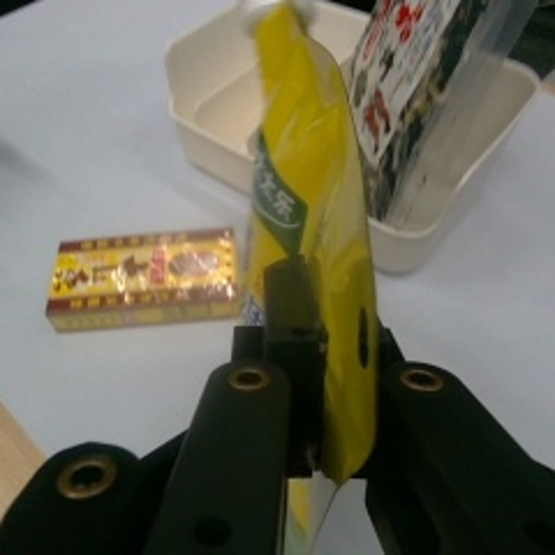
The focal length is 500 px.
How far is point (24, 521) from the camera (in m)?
0.052
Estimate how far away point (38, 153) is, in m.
0.441
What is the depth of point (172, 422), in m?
0.289
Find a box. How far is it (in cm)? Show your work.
Pixel: (153, 278)
Edges: (49, 286), (234, 272)
Size in the image = sqrt((234 - 49)^2 + (286 - 272)^2) = 186 px
Physical size: about 11.9 cm
Depth = focal length * physical size / size in the image = 500 * 11.9 / 186 = 32.0 cm
